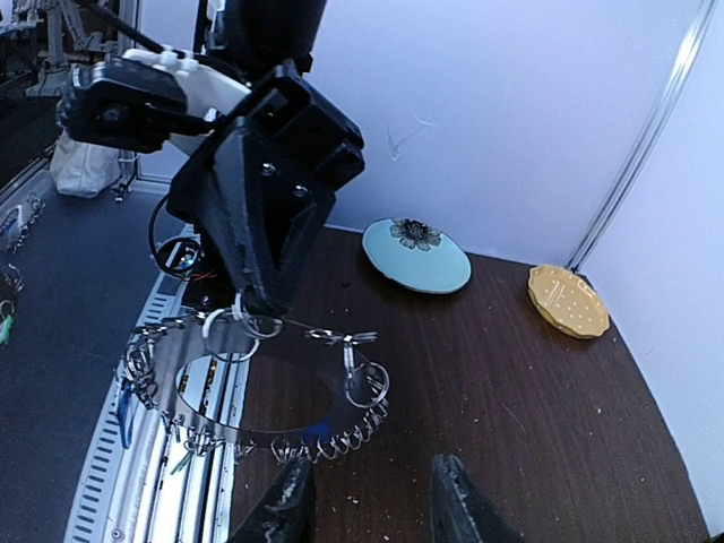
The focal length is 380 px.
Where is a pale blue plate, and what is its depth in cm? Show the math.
Pixel: (417, 255)
Opposite edges: (364, 234), (469, 279)
Size in pixels = √((469 − 364)² + (279 − 234)²) = 114 px
Actual size ≈ 19.6 cm
Distance from the camera = focal length × actual size ÷ size in pixels = 380 × 19.6 ÷ 114 = 65.3 cm
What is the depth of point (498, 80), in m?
0.60
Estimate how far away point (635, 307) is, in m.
0.66
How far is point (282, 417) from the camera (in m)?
0.40
